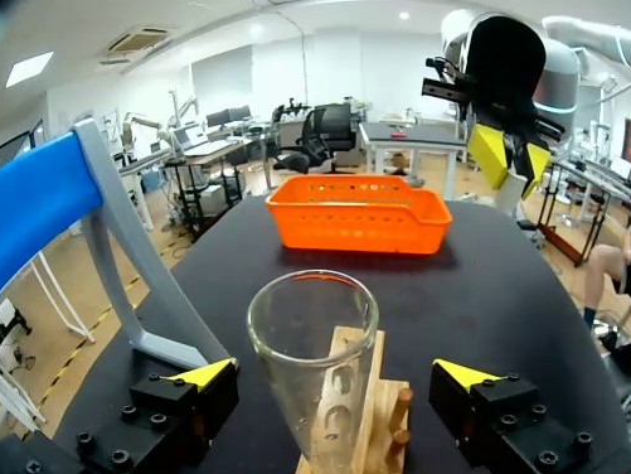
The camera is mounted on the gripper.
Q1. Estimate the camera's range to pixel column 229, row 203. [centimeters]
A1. 264.4 centimeters.

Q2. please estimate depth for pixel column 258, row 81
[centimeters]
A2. 473.3 centimeters.

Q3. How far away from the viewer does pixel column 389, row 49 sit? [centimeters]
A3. 394.1 centimeters.

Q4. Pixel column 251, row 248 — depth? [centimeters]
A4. 47.2 centimeters.

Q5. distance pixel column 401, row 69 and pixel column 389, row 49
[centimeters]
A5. 45.8 centimeters.

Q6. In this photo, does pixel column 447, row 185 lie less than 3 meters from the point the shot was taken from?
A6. Yes.

